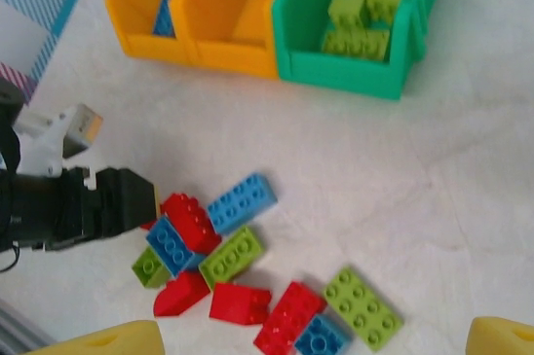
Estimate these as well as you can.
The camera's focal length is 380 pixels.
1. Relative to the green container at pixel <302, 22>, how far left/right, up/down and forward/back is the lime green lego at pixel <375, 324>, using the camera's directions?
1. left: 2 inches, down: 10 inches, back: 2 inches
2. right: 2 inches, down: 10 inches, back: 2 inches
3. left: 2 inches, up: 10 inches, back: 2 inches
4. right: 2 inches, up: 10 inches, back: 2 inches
2
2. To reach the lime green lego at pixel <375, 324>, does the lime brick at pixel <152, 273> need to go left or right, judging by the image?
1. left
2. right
2
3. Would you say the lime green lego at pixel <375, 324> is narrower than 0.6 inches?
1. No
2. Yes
1
